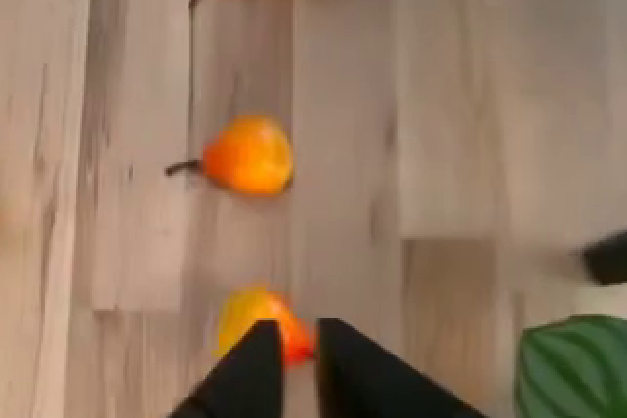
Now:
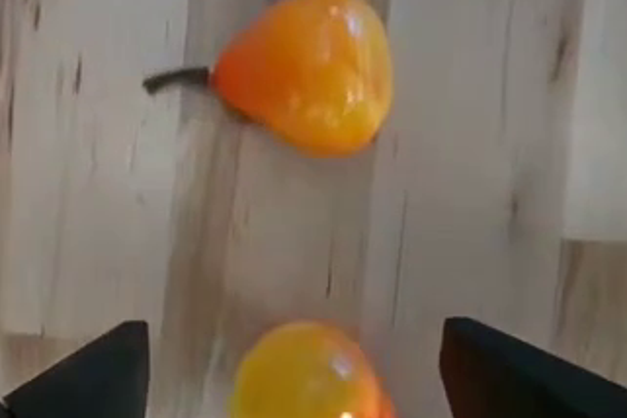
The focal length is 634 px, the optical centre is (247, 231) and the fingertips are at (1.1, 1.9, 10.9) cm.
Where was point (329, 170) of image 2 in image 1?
[265, 208]
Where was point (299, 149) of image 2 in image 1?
[248, 198]
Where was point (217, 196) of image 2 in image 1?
[207, 226]
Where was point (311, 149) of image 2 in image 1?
[254, 197]
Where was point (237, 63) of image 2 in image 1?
[212, 157]
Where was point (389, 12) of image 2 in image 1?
[292, 123]
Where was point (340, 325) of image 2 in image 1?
[278, 293]
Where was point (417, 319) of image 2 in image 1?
[322, 287]
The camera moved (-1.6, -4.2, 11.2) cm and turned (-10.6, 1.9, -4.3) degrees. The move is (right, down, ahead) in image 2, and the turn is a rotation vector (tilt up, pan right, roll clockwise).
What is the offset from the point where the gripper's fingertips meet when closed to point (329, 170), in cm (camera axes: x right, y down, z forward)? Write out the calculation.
Same point in image 1: (265, 208)
Lens distortion: small
Corrected for the turn = (265, 208) rotated by (10.6, -1.9, 4.3) degrees = (250, 89)
Parallax in y = 89 - 170 = -81 px
Pixels from centre = 89 - 231 = -142 px
Depth = (focal length × move down - pixels from centre × move ahead) / parallax = (634 × (-4.2) - (-142) × 11.2) / (-81) = (-2662.8 - (-1590.4)) / (-81) = -1072.4 / (-81) = 13.2 cm
Right of the camera = (x - centre x) × depth / focal length = (329 - 247) × 13.2 / 634 = 1.7 cm
Down from the camera = (y - centre y) × depth / focal length = (170 - 231) × 13.2 / 634 = -1.3 cm
Offset = (right, down, depth) - fingertips = (1.7, -1.3, 13.2) - (1.1, 1.9, 10.9) = (0.6, -3.2, 2.3) cm
Would the fingertips close on that exact spot? no
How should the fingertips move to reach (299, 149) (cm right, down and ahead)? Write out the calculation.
Same point in image 1: (248, 198)
Lens distortion: small
Corrected for the turn = (248, 198) rotated by (10.6, -1.9, 4.3) degrees = (234, 77)
Parallax in y = 77 - 149 = -72 px
Pixels from centre = 77 - 231 = -154 px
Depth = (focal length × move down - pixels from centre × move ahead) / parallax = (634 × (-4.2) - (-154) × 11.2) / (-72) = (-2662.8 - (-1724.8)) / (-72) = -938 / (-72) = 13.0 cm
Right of the camera = (x - centre x) × depth / focal length = (299 - 247) × 13.0 / 634 = 1.1 cm
Down from the camera = (y - centre y) × depth / focal length = (149 - 231) × 13.0 / 634 = -1.7 cm
Offset = (right, down, depth) - fingertips = (1.1, -1.7, 13.0) - (1.1, 1.9, 10.9) = (0.0, -3.6, 2.1) cm
Would the fingertips close on that exact spot? no
